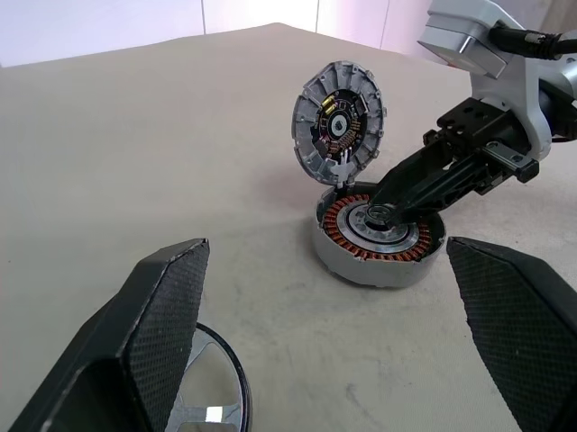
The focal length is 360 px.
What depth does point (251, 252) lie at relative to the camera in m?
0.25

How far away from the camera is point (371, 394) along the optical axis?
0.18 meters

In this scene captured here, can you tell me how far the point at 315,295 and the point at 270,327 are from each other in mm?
37

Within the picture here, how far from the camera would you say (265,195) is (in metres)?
0.30

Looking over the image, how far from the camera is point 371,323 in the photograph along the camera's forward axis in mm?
215

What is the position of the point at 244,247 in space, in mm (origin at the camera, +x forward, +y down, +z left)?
(252, 20, 33)

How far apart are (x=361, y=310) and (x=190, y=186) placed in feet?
0.57

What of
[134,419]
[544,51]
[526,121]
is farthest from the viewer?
[526,121]

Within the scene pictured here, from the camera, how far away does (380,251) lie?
0.743 ft

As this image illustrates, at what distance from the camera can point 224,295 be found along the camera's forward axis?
0.22 meters

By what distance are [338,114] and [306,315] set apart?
0.459 feet

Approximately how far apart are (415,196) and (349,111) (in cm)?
7.8

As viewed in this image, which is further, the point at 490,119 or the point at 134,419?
the point at 490,119

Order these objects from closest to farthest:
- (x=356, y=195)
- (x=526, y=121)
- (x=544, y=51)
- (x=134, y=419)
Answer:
(x=134, y=419) < (x=544, y=51) < (x=526, y=121) < (x=356, y=195)

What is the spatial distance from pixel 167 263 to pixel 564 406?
3.12 inches

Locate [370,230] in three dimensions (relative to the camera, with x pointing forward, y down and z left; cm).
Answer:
(24.0, 0.7, -5.5)

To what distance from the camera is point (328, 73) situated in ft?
0.75

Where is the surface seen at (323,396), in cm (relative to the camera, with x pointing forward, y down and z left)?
(18.0, 9.1, -1.7)

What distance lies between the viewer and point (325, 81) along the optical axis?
22.9cm

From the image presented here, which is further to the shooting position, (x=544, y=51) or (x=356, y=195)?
(x=356, y=195)

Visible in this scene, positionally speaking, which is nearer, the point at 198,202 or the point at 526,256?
the point at 526,256

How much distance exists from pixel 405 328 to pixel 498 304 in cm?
14.6

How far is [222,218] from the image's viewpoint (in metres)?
0.27
